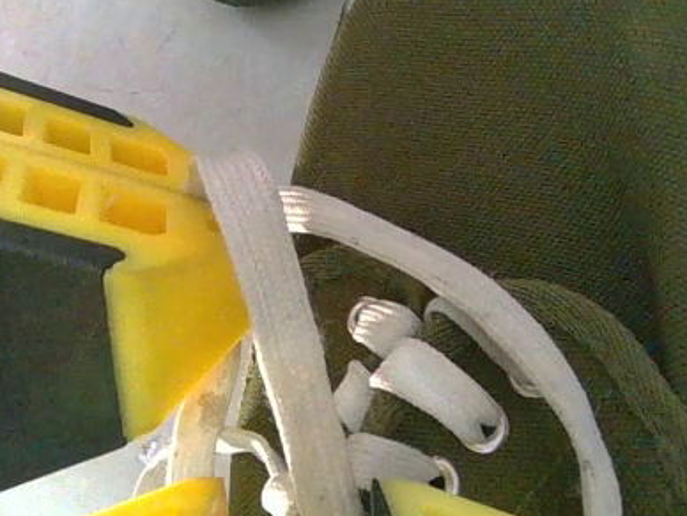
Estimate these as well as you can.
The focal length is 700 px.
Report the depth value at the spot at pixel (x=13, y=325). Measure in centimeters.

That's 9.1 centimeters.

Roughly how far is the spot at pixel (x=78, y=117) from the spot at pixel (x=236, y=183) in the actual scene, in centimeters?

roughly 4.2 centimeters

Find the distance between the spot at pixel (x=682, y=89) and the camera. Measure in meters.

I'd say 0.111 meters.

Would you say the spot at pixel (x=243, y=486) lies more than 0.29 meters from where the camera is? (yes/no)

No.

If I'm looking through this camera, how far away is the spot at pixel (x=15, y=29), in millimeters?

Estimated at 280 millimeters.

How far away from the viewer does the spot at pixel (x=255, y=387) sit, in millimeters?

Maybe 130 millimeters.

